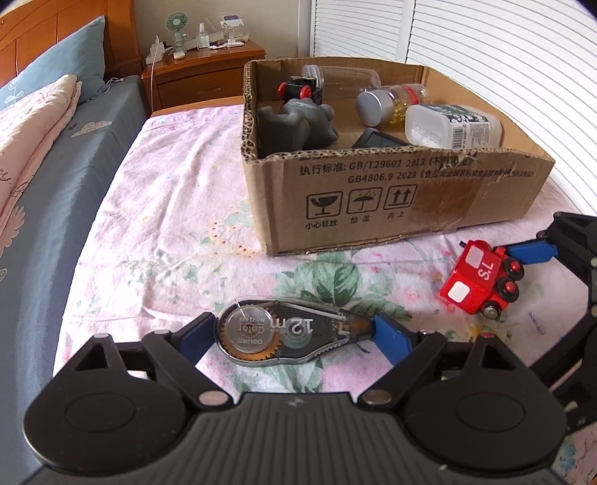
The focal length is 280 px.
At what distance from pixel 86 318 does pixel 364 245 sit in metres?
0.206

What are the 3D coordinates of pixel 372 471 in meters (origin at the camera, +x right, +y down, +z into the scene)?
(0.014, 0.040, 0.037)

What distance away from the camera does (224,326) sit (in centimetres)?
14.1

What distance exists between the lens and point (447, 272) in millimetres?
178

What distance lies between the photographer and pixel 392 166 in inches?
5.41

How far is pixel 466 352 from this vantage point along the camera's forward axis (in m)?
0.080

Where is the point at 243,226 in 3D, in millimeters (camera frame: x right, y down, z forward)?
(-38, -18, 200)

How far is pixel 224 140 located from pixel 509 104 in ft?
1.786

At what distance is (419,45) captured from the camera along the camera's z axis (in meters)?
0.531

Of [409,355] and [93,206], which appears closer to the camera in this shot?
[409,355]

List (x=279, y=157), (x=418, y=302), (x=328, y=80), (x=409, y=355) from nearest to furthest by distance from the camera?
(x=409, y=355), (x=279, y=157), (x=418, y=302), (x=328, y=80)

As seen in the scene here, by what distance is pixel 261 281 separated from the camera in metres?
0.174

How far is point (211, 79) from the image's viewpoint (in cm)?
86.5

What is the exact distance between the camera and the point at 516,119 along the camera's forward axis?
37.5 cm

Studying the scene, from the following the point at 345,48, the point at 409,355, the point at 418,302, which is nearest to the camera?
the point at 409,355

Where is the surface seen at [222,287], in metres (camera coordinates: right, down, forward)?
(-0.046, 0.023, 0.172)

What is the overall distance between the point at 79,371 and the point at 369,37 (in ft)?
3.528

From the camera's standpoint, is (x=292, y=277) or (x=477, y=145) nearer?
(x=292, y=277)

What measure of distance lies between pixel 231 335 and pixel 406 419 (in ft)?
0.349

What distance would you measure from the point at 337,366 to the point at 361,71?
315 mm

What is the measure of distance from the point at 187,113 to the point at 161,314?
0.287 meters

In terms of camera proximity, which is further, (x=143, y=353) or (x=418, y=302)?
(x=418, y=302)

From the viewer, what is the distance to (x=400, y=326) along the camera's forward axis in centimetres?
12.1
